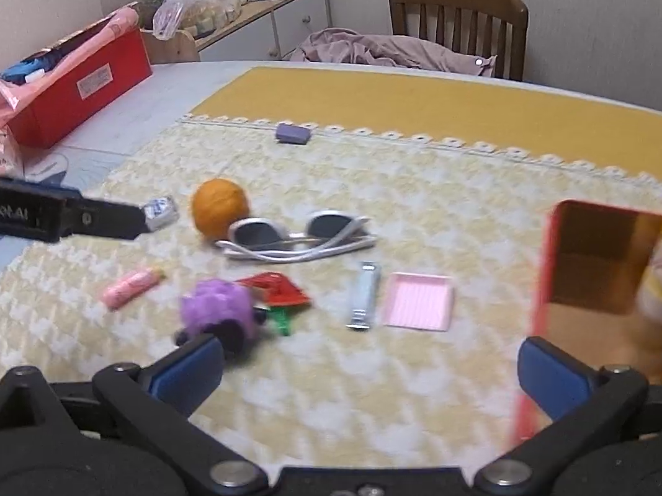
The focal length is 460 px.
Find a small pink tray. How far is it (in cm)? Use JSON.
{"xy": [418, 301], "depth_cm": 32.8}
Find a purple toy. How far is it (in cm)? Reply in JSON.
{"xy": [214, 301], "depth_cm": 28.8}
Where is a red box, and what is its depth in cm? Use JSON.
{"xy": [118, 66], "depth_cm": 73.5}
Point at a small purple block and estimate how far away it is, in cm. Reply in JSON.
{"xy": [294, 135], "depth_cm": 51.5}
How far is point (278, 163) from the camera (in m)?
0.491
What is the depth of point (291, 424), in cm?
26.4
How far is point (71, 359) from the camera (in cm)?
30.8
